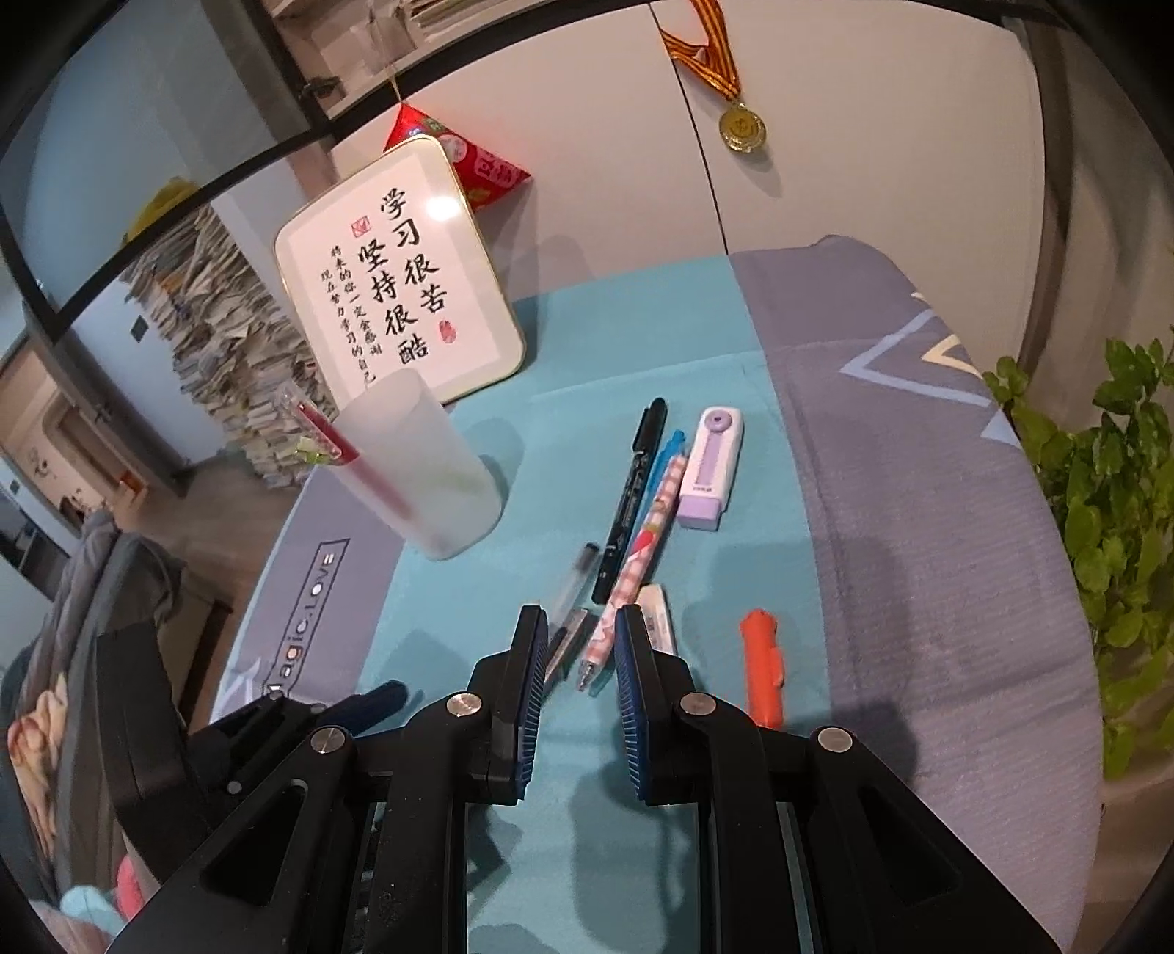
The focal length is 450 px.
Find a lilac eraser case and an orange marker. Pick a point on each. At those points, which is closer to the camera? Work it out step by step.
Lilac eraser case: pixel (709, 470), depth ≈ 22.8 cm
Orange marker: pixel (764, 661), depth ≈ 16.4 cm
Comparison: 16.4 < 22.8
Closer: orange marker
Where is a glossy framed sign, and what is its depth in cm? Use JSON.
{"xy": [400, 287], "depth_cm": 33.7}
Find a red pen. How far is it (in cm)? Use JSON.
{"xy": [322, 425], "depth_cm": 18.4}
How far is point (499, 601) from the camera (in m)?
0.24
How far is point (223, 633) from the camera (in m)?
1.15
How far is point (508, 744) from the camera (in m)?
0.07
